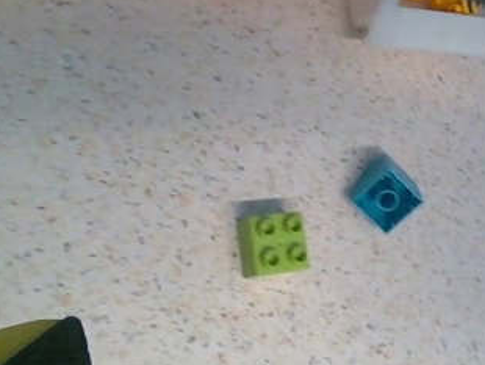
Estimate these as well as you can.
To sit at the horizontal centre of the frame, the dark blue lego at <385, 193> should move left.
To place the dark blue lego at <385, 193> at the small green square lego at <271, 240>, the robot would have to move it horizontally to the left in the image.
